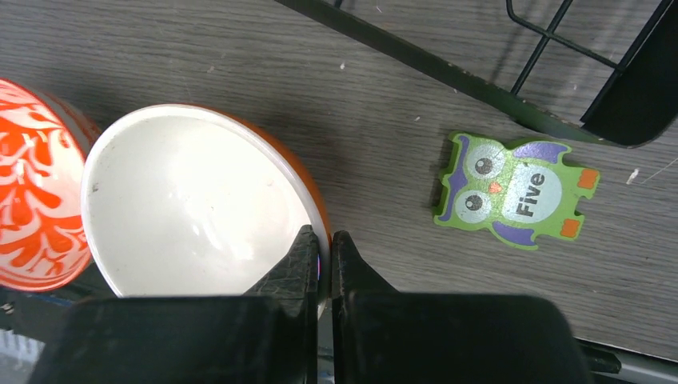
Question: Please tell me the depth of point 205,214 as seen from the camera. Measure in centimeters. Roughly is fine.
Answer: It's about 18 centimeters away.

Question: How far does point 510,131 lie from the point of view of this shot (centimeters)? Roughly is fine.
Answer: 18 centimeters or so.

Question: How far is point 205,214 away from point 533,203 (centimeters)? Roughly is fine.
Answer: 17 centimeters

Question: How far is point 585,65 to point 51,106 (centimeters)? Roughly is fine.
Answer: About 26 centimeters apart.

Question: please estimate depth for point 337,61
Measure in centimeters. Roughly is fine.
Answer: Roughly 19 centimeters from the viewpoint.

